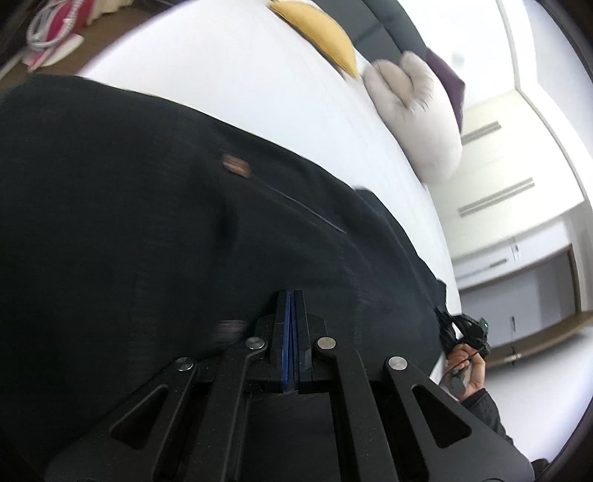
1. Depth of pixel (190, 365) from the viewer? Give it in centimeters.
6.5
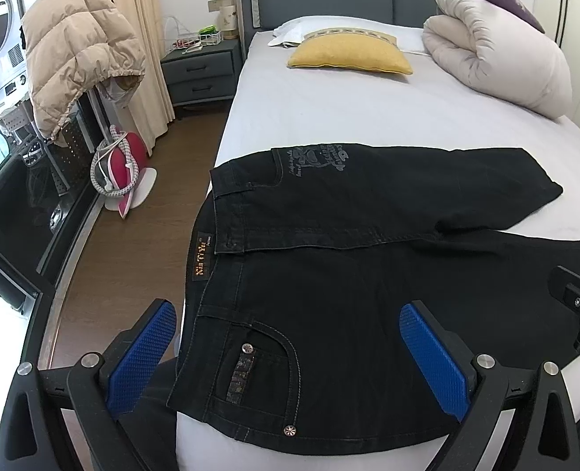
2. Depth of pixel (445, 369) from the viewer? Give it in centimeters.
7.3
